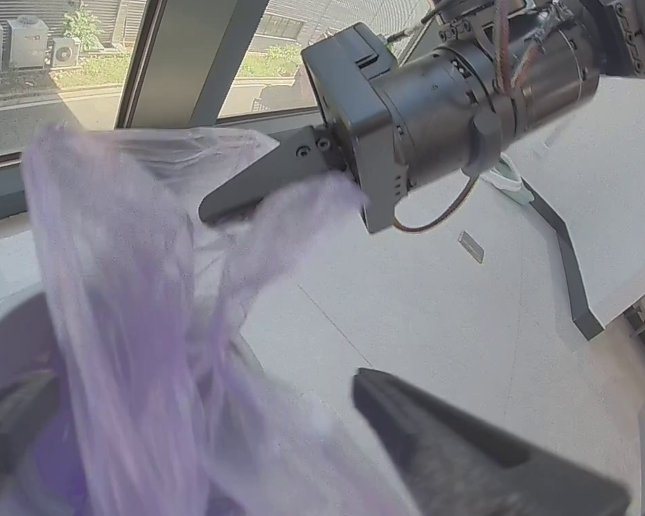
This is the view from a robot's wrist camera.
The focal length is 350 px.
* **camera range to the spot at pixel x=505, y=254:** 149.0 centimeters
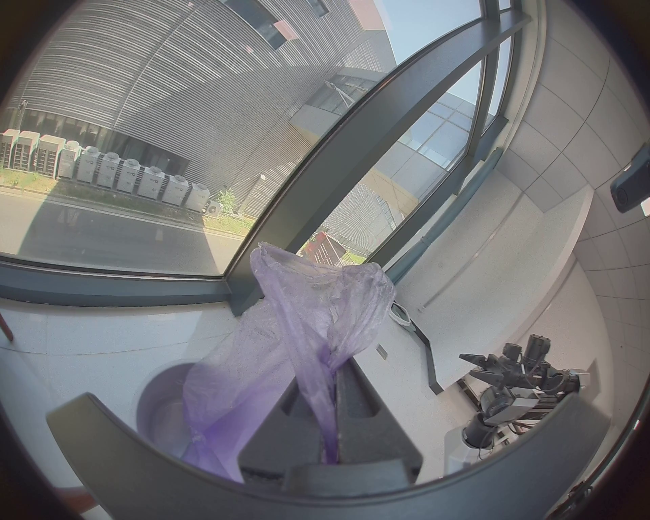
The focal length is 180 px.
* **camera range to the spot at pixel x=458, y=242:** 229.8 centimeters
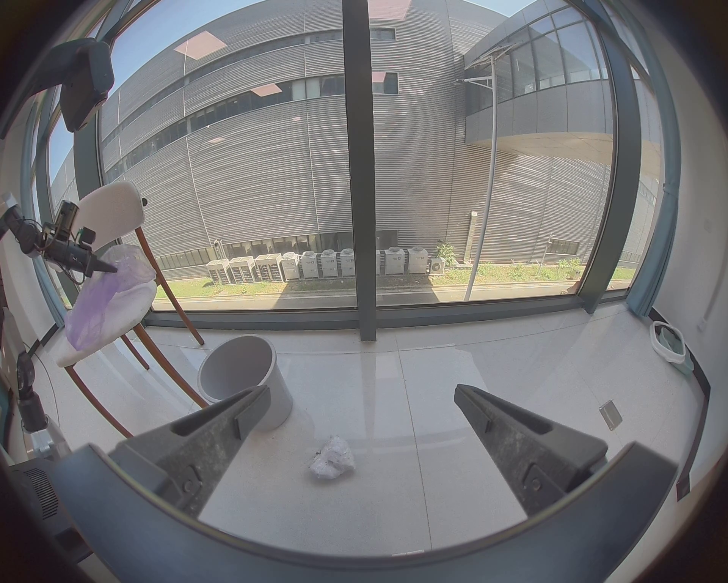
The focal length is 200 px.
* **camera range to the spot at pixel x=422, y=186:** 64.2 centimeters
